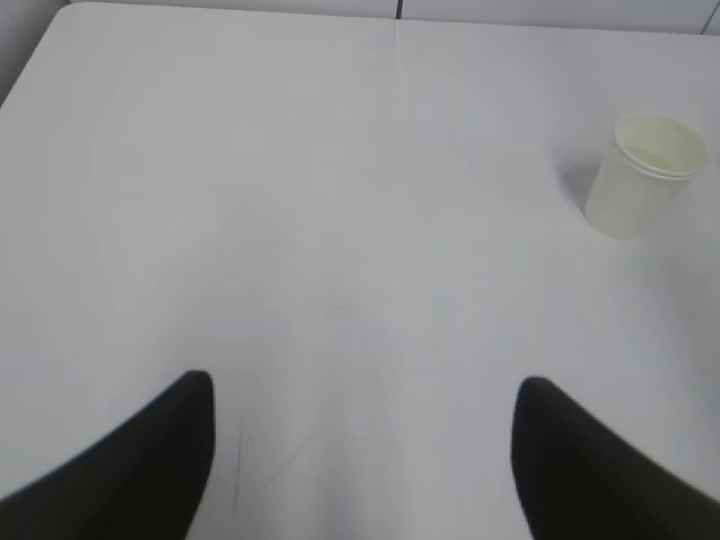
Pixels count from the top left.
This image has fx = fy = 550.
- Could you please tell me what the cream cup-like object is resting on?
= A smooth white surface
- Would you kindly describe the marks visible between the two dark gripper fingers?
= There are a couple of thin, faint grey streaks there.
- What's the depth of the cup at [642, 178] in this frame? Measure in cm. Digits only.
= 40.2
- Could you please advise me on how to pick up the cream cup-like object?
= Grip it gently around its sides and lift it straight up.
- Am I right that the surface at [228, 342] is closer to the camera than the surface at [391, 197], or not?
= yes
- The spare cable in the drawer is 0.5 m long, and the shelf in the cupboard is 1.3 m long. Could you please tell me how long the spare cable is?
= 0.5 m
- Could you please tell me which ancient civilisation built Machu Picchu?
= The Inca
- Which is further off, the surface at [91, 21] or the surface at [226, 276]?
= surface at [91, 21]
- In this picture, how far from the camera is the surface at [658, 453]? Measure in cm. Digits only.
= 35.1
